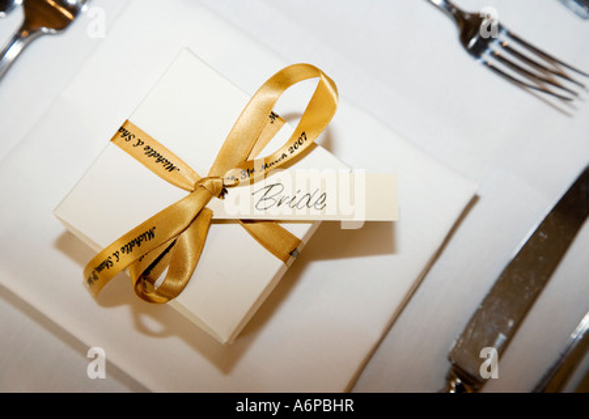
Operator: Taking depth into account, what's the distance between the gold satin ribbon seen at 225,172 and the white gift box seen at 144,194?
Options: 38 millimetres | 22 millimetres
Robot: 38 millimetres
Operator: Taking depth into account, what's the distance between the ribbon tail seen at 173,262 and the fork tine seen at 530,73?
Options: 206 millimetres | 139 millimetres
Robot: 206 millimetres
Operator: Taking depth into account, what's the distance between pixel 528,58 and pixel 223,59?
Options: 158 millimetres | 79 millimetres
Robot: 158 millimetres
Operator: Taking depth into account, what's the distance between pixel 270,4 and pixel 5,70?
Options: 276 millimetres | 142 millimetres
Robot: 142 millimetres
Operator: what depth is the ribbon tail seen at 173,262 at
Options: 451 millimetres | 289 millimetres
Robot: 289 millimetres
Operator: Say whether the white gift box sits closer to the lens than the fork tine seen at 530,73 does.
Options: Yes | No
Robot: Yes
